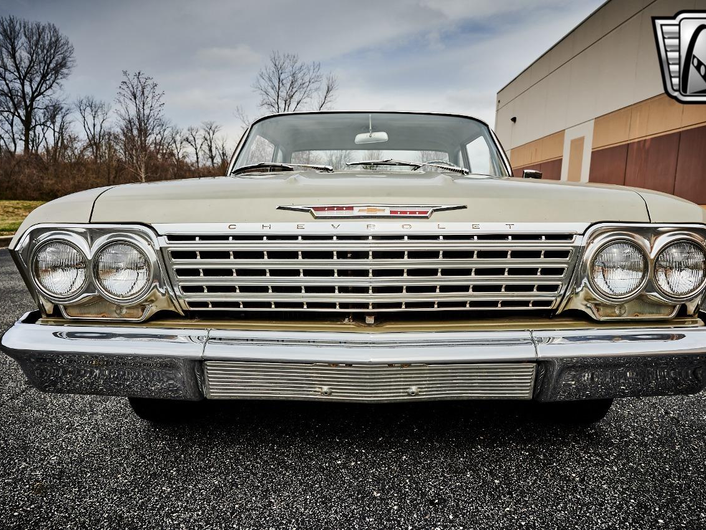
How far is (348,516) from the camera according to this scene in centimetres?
138

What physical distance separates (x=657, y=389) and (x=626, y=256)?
1.41ft

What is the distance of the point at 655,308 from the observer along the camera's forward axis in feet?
4.61

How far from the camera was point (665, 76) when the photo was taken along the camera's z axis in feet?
41.6

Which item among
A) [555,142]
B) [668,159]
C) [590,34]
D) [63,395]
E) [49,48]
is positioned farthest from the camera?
[49,48]

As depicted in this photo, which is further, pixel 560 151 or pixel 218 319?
pixel 560 151

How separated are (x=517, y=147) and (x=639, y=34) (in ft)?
35.2

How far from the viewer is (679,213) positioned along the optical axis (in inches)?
53.9

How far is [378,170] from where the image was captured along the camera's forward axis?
221 centimetres

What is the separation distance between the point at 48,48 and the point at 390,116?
34.1 meters

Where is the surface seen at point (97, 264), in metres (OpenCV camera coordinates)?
(-0.81, 0.00, 1.42)

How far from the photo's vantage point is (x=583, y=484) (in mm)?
1503

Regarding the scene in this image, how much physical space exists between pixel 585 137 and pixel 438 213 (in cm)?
1975

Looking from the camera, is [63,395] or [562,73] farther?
[562,73]

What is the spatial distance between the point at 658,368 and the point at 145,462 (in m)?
1.82

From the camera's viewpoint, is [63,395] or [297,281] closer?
[297,281]

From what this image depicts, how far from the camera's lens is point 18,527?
4.43 feet

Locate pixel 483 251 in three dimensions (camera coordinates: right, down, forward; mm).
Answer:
(411, -41, 1354)

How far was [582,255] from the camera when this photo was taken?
136cm

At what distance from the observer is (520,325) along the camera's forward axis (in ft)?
4.54

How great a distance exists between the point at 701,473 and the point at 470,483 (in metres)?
0.87

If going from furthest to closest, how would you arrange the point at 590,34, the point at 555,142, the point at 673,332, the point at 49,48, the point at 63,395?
the point at 49,48 → the point at 555,142 → the point at 590,34 → the point at 63,395 → the point at 673,332

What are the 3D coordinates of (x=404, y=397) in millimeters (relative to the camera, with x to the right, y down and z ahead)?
(157, 402, 1319)
